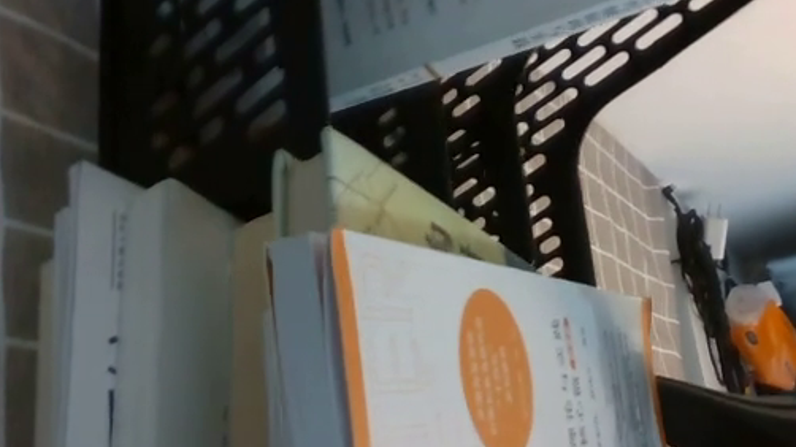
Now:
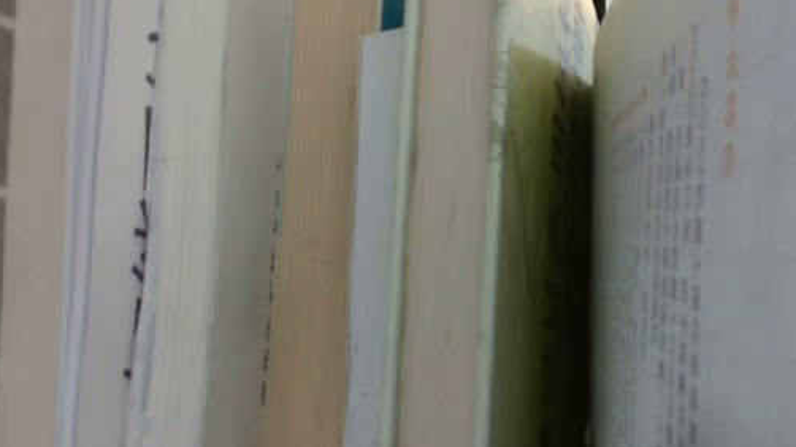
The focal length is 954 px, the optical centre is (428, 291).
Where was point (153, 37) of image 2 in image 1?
[113, 339]
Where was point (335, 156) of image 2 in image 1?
[264, 403]
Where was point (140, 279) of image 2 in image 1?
out of view
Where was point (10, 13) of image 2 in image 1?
[34, 338]
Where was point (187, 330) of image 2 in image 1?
out of view
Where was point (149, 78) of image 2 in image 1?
[111, 369]
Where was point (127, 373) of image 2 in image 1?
out of view
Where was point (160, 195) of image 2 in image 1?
out of view
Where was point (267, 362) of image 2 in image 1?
out of view
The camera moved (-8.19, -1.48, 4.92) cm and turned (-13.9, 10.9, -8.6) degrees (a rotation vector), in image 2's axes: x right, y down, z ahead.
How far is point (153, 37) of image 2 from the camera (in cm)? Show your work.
Match in image 1: (113, 339)
Lens distortion: small
Without the rotation = (113, 339) rotated by (13.9, -10.9, 8.6) degrees = (-101, 31)
Parallax in x = -101 - 153 = -254 px
Pixels from centre = -101 - 428 = -529 px
Depth = (focal length * move right - pixels from centre * move ahead) / parallax = (954 * (-8.19) - (-529) * 4.92) / (-254) = (-7813.26 - (-2602.68)) / (-254) = -5210.58 / (-254) = 20.5 cm
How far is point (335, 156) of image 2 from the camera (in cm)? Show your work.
Match in image 1: (264, 403)
Lens distortion: small
Without the rotation = (264, 403) rotated by (13.9, -10.9, 8.6) degrees = (69, 129)
Parallax in x = 69 - 335 = -266 px
Pixels from centre = 69 - 428 = -359 px
Depth = (focal length * move right - pixels from centre * move ahead) / parallax = (954 * (-8.19) - (-359) * 4.92) / (-266) = (-7813.26 - (-1766.28)) / (-266) = -6046.98 / (-266) = 22.7 cm
